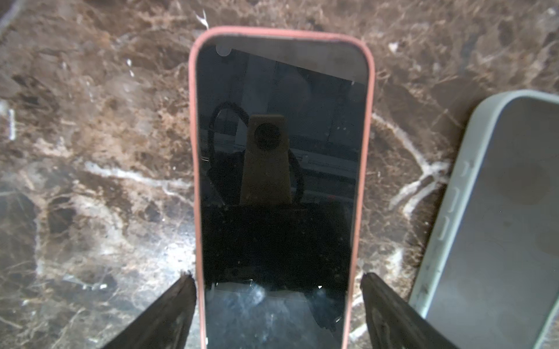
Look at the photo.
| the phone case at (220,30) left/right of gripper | Left. |
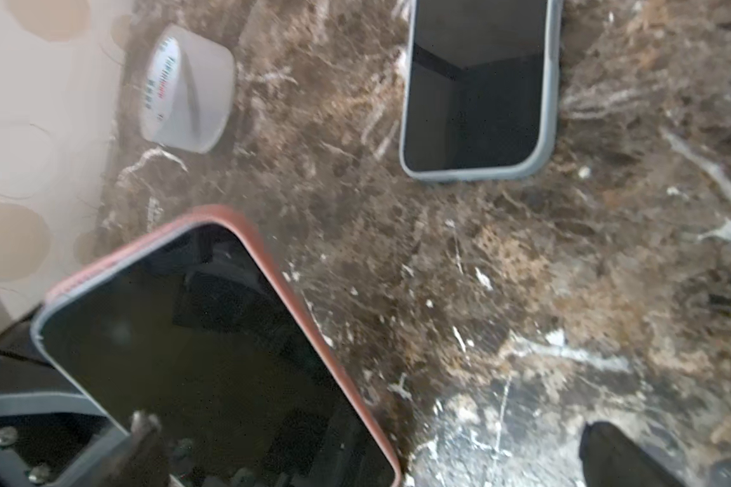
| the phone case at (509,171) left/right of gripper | Right. |
